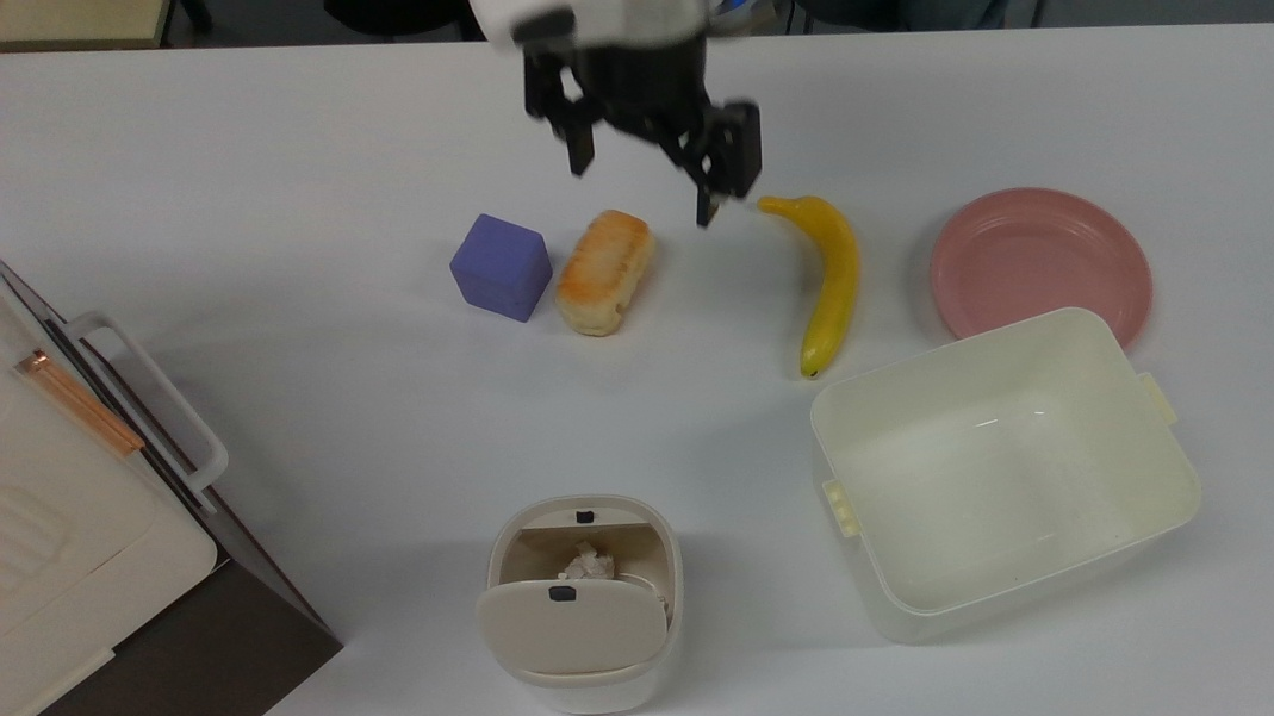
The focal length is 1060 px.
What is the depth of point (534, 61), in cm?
62.3
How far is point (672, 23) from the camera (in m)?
0.534
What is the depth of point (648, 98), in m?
0.581
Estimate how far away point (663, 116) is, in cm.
61.8
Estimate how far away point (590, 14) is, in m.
0.518
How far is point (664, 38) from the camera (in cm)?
55.1
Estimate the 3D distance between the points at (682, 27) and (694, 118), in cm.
6.4
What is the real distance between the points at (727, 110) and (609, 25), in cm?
9.9
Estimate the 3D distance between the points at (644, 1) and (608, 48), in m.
0.044
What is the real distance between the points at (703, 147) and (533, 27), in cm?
15.0
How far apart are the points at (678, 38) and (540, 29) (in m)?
0.074
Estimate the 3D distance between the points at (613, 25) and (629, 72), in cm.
3.7
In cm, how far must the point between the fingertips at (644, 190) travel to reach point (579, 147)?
4.9
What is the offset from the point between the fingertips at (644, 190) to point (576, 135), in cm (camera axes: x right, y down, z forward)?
-4.0, -2.8, -2.9
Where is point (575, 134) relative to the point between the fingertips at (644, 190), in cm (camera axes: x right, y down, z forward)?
-4.1, -2.9, -2.9
